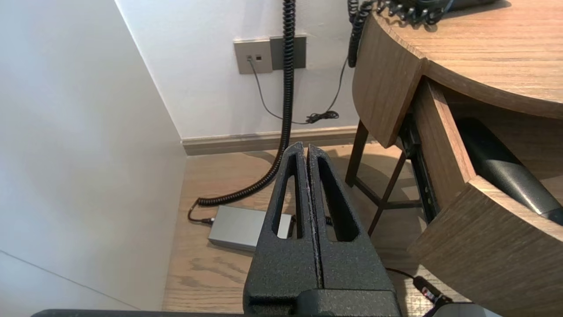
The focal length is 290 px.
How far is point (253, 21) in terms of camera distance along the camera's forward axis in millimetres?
604

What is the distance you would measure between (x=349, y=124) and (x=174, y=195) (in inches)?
23.07

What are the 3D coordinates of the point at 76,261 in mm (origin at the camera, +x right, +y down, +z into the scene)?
(-323, 156, 445)

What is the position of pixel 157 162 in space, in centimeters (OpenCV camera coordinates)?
(-32.1, 0.1, 73.4)

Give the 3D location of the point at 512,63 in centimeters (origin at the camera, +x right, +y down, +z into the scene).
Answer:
(24.5, -10.5, 30.1)

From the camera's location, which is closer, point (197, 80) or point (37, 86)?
point (37, 86)

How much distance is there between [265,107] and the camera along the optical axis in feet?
2.719

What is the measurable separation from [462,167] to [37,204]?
0.501 m

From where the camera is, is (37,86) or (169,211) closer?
(37,86)

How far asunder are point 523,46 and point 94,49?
2.027ft

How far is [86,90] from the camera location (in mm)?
467

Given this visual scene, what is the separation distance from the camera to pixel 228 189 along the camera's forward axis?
0.910 meters

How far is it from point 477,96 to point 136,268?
2.278 feet

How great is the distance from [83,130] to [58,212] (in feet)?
0.445

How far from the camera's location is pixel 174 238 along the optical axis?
84.3 centimetres

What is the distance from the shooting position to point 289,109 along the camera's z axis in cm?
76.3

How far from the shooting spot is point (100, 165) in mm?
502

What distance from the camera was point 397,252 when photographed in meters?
0.819

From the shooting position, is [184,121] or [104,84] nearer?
[104,84]

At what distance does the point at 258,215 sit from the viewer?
0.799 metres

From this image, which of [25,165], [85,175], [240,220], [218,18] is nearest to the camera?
[25,165]

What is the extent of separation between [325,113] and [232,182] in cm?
36.6

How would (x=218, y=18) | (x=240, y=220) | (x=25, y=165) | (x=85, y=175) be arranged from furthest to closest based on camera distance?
(x=240, y=220) > (x=218, y=18) > (x=85, y=175) > (x=25, y=165)
